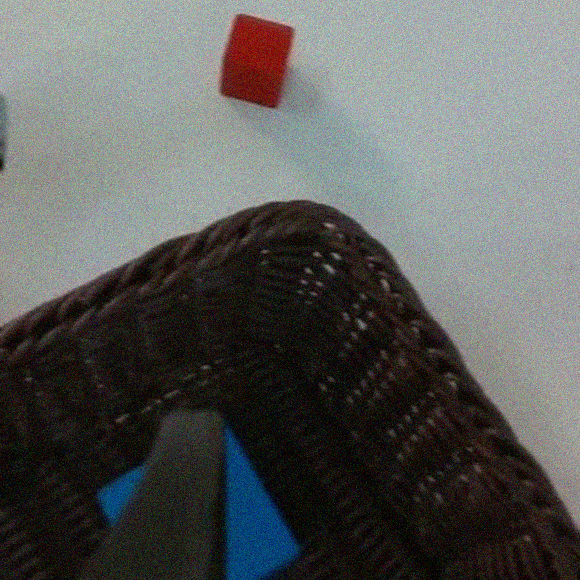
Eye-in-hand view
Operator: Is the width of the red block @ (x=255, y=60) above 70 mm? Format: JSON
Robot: {"result": false}
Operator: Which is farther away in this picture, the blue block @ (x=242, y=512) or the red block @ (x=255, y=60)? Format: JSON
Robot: {"result": "red block"}
